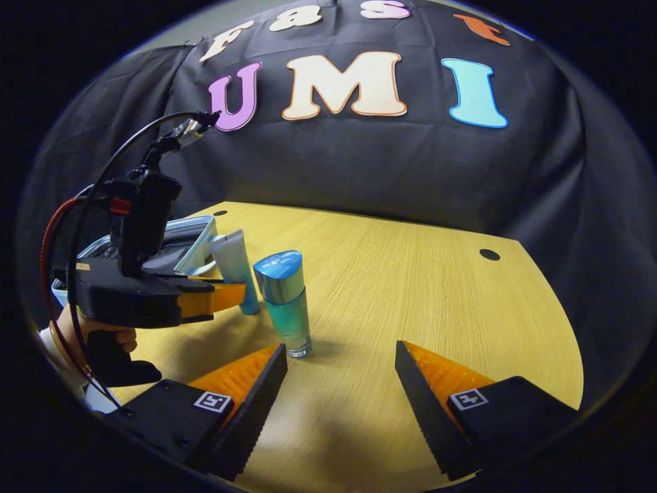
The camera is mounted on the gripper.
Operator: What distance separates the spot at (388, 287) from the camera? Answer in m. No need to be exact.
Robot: About 0.35 m from the camera.
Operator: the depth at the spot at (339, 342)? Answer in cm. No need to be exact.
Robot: It's 25 cm away.
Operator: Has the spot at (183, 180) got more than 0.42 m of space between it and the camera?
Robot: Yes
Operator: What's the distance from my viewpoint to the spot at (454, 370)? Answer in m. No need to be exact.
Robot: Depth: 0.09 m.
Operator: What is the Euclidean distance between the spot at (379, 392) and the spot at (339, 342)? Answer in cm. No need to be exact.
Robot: Looks like 9 cm.
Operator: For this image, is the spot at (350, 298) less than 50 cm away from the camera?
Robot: Yes
